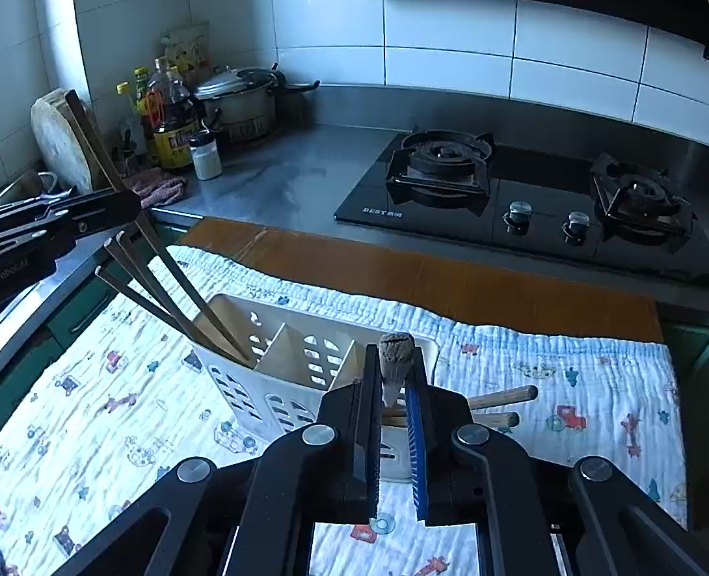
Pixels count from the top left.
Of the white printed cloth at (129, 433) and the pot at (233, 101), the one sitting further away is the pot.
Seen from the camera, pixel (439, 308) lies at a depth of 20.0 inches.
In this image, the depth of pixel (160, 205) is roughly 31.3 inches.
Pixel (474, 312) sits 19.5 inches from the camera.
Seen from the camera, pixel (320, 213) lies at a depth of 28.4 inches.
